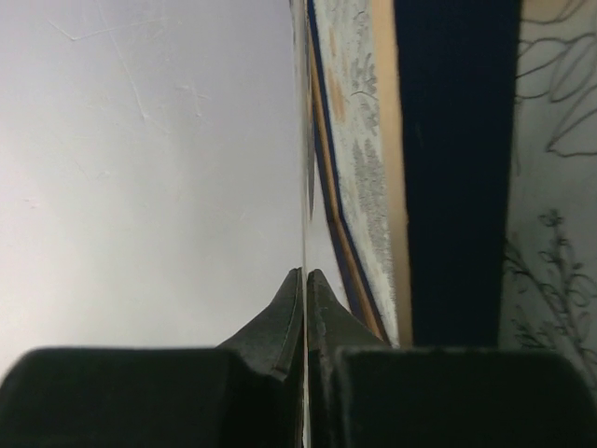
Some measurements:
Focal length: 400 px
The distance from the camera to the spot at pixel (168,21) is 0.437 m.
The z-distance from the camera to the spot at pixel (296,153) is 0.532 m.
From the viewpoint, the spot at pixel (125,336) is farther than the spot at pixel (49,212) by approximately 0.142 m.
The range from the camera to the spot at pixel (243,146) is 0.521 m.
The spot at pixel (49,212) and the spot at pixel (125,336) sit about 0.256 m from each other.
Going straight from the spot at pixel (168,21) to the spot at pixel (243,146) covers 0.161 m.
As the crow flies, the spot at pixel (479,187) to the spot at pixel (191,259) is 0.582 m.
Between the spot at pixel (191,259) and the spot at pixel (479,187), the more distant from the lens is the spot at pixel (191,259).
